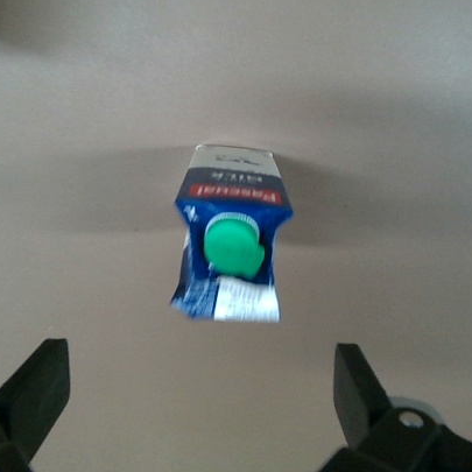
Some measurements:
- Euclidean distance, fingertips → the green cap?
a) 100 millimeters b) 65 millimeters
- a
